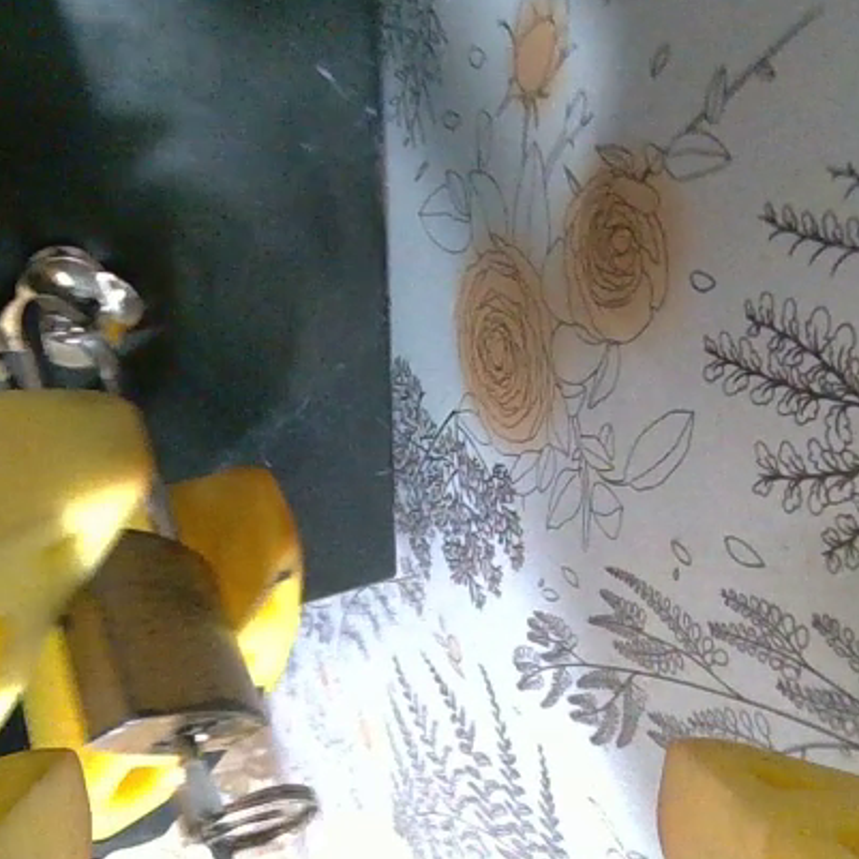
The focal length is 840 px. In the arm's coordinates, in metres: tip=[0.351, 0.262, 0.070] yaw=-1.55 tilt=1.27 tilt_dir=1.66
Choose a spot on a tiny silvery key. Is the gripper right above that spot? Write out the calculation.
Tiny silvery key: pixel (247, 812)
Spot straight below the gripper: (793, 672)
Error right in the image ≈ -0.006 m
Error up in the image ≈ -0.007 m
Image right, in the arm's axes = (cos(yaw), sin(yaw)) = (cos(-1.55), sin(-1.55)) = (0.021, -1.000)
Image up, in the arm's axes = (-sin(yaw), cos(yaw)) = (1.000, 0.021)
Move = error right · image right + error up · image up = -0.006 · (0.021, -1.000) + (-0.007) · (1.000, 0.021) = (-0.007, 0.006) m
Target = tip + move = (0.351, 0.262) + (-0.007, 0.006) = (0.344, 0.268) m
Distance to move = √((-0.007)² + 0.006²) = 0.009 m
Lined up (within 0.02 m)? 0.009 < 0.02, so yes
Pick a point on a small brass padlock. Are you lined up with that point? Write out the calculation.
Small brass padlock: pixel (161, 652)
Spot straight below the gripper: (793, 672)
Error right in the image ≈ -0.018 m
Error up in the image ≈ 0.010 m
Image right, in the arm's axes = (cos(yaw), sin(yaw)) = (cos(-1.55), sin(-1.55)) = (0.021, -1.000)
Image up, in the arm's axes = (-sin(yaw), cos(yaw)) = (1.000, 0.021)
Move = error right · image right + error up · image up = -0.018 · (0.021, -1.000) + 0.010 · (1.000, 0.021) = (0.010, 0.018) m
Target = tip + move = (0.351, 0.262) + (0.010, 0.018) = (0.361, 0.280) m
Distance to move = √(0.010² + 0.018²) = 0.021 m
Lined up (within 0.02 m)? 0.021 ≥ 0.02, so no
